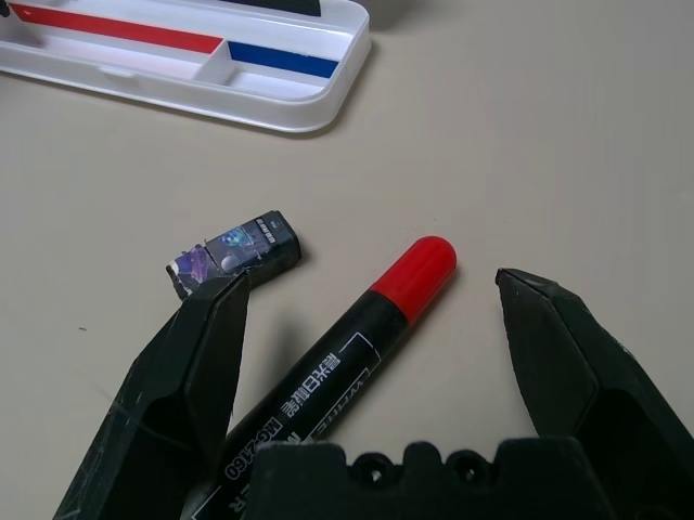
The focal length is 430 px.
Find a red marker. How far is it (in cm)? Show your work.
Location: (347, 351)
Edge pixels: (299, 360), (347, 406)
Size in pixels = sqrt((347 - 299)^2 + (406 - 360)^2) = 66 px
Actual size: about 1.8 cm
Depth = focal length * actual size / size in pixels = 430 * 1.8 / 66 = 11.7 cm
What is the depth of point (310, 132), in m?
0.186
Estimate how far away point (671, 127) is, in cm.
18.4
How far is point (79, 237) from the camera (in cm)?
15.4
